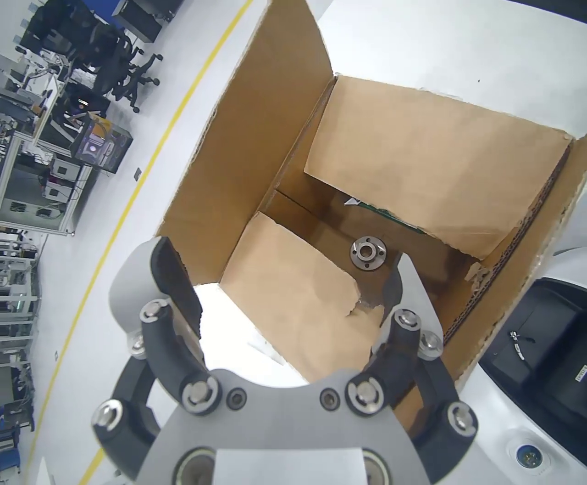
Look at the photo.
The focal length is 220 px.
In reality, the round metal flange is 0.057 m wide.
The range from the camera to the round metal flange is 0.362 m.
